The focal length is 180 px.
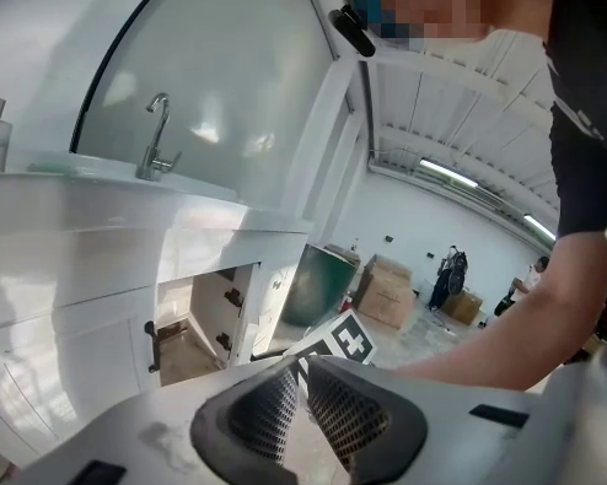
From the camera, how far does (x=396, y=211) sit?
4.26m

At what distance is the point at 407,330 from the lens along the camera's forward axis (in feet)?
5.92

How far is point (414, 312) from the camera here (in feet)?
8.13

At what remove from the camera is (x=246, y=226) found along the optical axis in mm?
357

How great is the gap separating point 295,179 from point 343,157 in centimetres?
141.0

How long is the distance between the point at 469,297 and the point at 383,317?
2.33 meters

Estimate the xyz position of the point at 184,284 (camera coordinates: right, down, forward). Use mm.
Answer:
(-508, 170, 697)

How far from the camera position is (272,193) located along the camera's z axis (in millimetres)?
1569

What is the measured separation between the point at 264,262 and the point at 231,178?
78.2cm

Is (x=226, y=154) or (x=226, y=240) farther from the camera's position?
(x=226, y=154)

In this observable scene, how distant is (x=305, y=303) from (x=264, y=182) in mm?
963

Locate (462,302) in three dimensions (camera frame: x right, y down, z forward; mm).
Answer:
(2949, 1032, 2704)

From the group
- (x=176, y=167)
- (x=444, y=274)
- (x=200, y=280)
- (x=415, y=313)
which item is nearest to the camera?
(x=200, y=280)

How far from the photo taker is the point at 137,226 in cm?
16.2

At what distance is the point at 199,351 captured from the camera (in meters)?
0.59

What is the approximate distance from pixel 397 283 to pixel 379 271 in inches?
10.20

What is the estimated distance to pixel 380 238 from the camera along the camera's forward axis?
14.398 feet

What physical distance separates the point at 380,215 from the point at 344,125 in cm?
241.2

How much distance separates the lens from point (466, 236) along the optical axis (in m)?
3.58

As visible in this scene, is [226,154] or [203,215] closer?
[203,215]

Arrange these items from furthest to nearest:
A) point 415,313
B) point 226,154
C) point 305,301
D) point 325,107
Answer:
point 415,313, point 325,107, point 305,301, point 226,154

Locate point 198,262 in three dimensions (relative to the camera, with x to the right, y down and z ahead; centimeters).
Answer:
(-18.4, 3.2, 29.7)
